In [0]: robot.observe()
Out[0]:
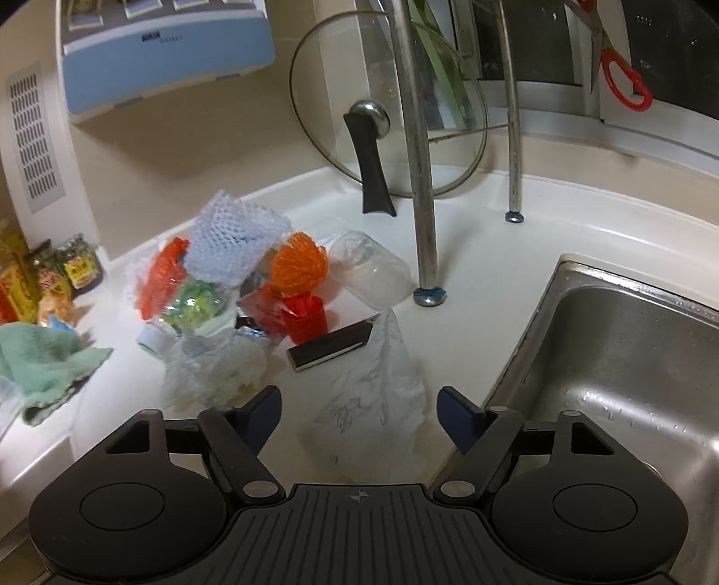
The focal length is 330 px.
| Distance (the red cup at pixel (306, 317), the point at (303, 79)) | 497 mm |
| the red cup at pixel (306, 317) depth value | 257 mm |
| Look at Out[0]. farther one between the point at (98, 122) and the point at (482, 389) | the point at (98, 122) |
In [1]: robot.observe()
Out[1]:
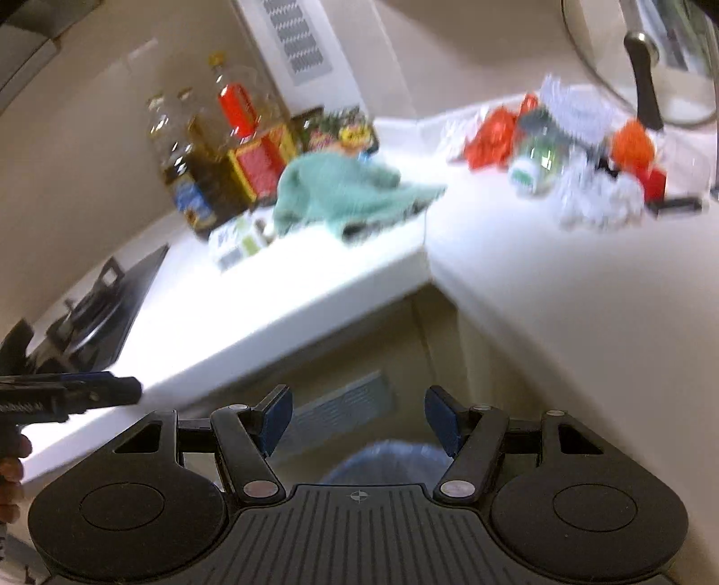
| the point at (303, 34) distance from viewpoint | 486 mm |
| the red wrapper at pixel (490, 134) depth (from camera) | 344 mm |
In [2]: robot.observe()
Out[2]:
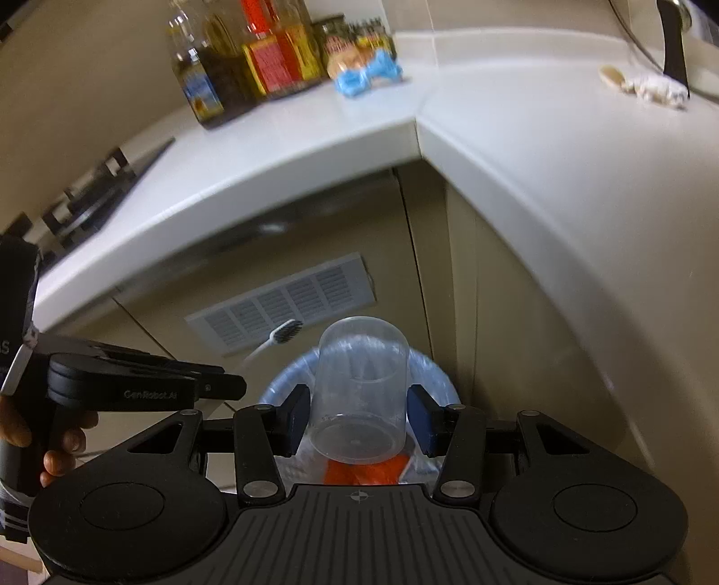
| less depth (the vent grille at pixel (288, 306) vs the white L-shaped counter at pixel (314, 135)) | the white L-shaped counter |
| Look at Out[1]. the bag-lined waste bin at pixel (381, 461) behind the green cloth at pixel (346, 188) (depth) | 63 mm |
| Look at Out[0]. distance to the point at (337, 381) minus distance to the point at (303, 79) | -280 mm |
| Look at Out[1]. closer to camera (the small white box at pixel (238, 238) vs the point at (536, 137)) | the point at (536, 137) |
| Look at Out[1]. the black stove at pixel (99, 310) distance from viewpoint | 486 mm |
